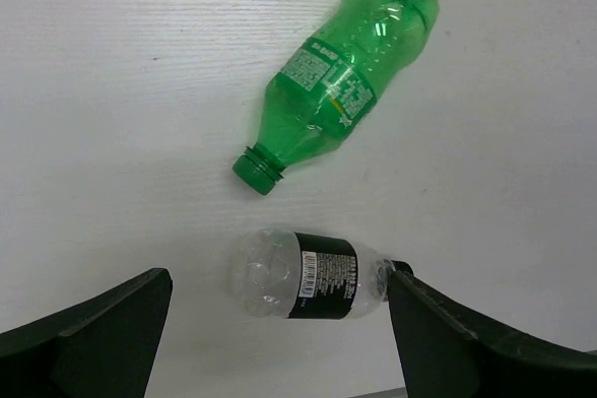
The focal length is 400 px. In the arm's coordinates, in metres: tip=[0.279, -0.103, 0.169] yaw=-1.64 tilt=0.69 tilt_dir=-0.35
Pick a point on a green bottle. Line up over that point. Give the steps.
Green bottle: pixel (332, 82)
Where the gripper would land: (239, 209)
Gap right in the picture: about 0.050 m
Gap up in the picture: about 0.084 m
Picture right, in the arm's axes = (cos(yaw), sin(yaw)) = (cos(-1.64), sin(-1.64)) = (-0.069, -0.998)
Picture up, in the arm's axes = (-sin(yaw), cos(yaw)) = (0.998, -0.069)
Move = gap right * picture right + gap up * picture up = 0.050 * (-0.069, -0.998) + 0.084 * (0.998, -0.069) = (0.080, -0.056) m
New position = tip + move = (0.279, -0.103) + (0.080, -0.056) = (0.359, -0.159) m
Length of the move = sqrt(0.080^2 + (-0.056)^2) = 0.098 m
Lined up to begin with (within 0.02 m)? 0.098 >= 0.02, so no
